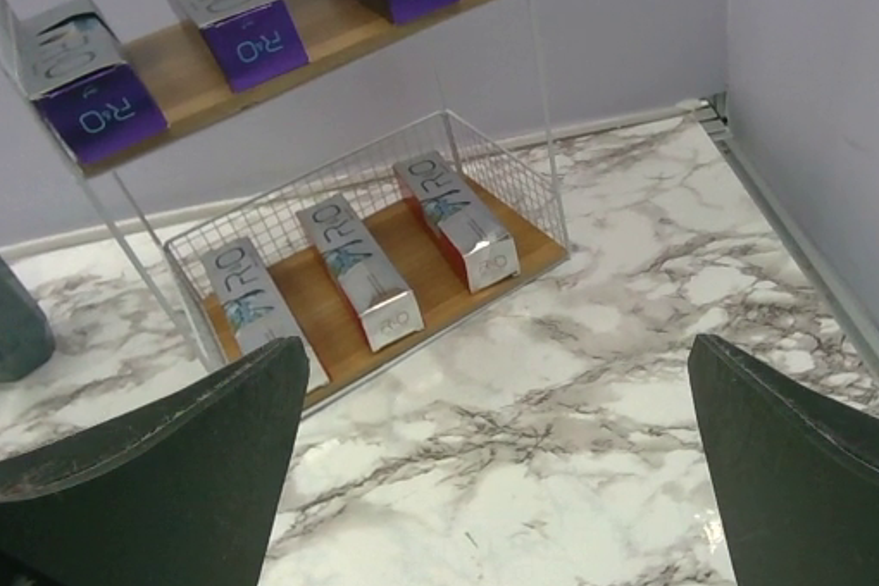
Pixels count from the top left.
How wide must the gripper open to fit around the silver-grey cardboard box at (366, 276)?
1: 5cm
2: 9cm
1
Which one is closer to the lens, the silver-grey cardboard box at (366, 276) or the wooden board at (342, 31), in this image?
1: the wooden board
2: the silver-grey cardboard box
1
